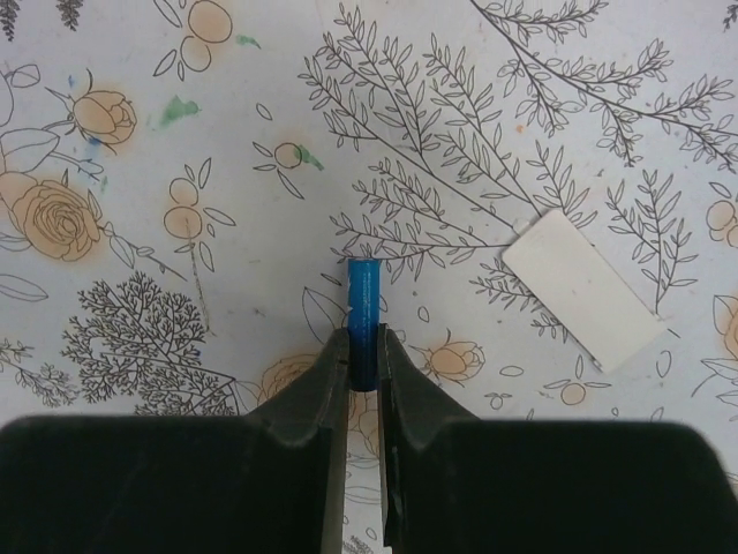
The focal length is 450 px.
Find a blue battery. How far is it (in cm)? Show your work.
Pixel: (362, 270)
Edges: (363, 260), (363, 390)
Span in the image = 390 - 260 = 130 px
Real span ≈ 4.3 cm
Distance from the camera = focal length · real span / span in the image = 450 · 4.3 / 130 = 14.9 cm
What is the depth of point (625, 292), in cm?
15.3
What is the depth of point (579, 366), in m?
0.164
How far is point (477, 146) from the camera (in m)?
0.140
